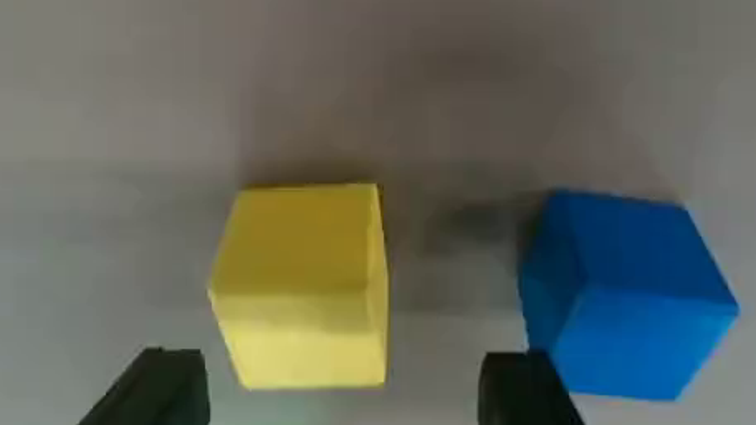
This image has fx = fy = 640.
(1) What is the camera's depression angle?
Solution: 50 deg
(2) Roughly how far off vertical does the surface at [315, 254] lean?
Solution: 0 deg
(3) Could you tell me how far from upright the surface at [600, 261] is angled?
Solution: 1 deg
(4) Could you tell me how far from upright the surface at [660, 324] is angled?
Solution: 88 deg
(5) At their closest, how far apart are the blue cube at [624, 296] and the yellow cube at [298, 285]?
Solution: 5 centimeters
